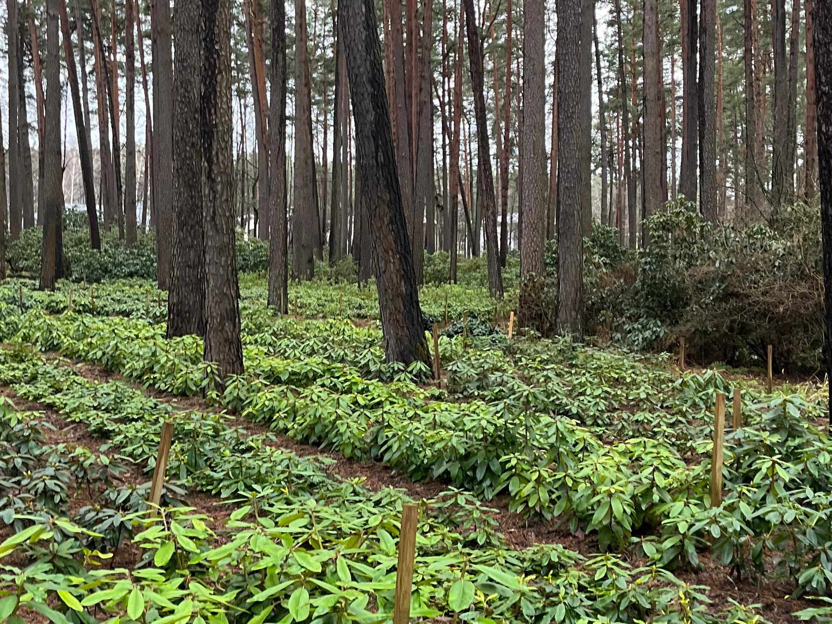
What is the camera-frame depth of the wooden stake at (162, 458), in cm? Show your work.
Edge pixels: (169, 420), (153, 506)
Actual size parallel to the image plane ≈ 37.3 cm
Apparent size = √((169 − 153)² + (506 − 420)²) = 87 px
Focal length ≈ 890 px
Depth = focal length × actual size ÷ apparent size = 890 × 37.3 ÷ 87 = 381.6 cm
